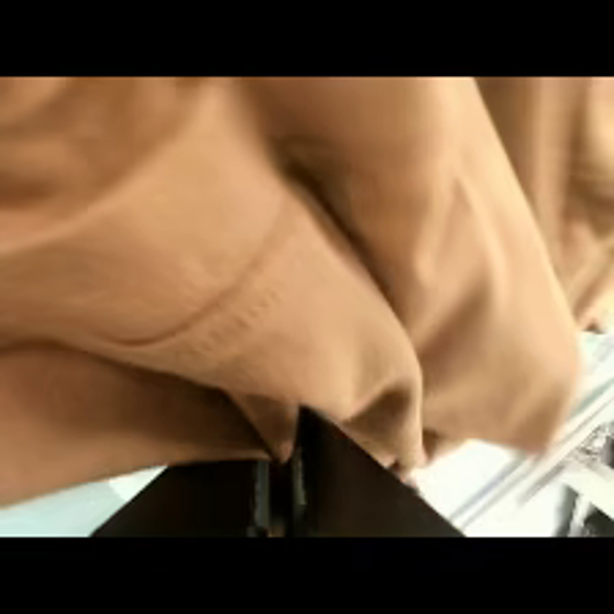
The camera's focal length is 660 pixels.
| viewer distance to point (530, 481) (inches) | 16.4 |
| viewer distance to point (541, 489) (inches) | 17.3 |
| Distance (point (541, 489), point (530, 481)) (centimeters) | 2.8 |
